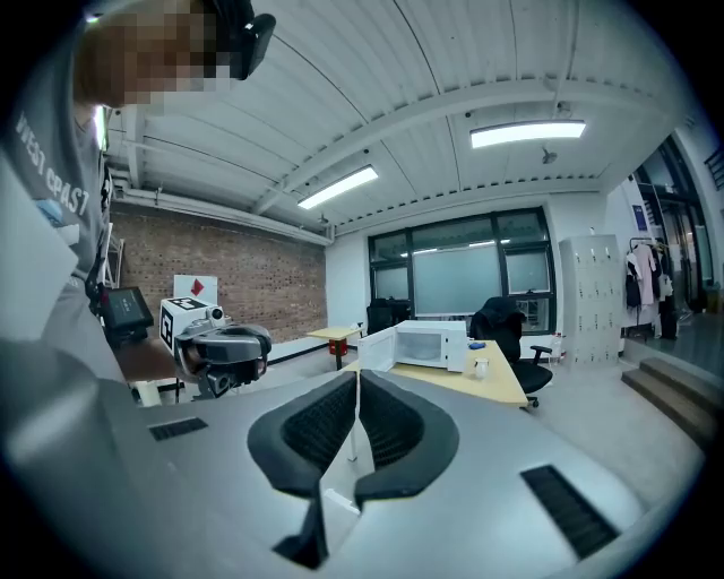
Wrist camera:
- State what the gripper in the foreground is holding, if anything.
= The gripper doesn't appear to be holding anything.
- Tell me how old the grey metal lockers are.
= I can't tell the age of the lockers from this photo.
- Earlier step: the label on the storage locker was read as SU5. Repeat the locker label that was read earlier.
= SU5
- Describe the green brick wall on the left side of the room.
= The brick wall on the left is brown, not green.
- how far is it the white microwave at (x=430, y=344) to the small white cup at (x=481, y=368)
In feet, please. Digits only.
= 1.2
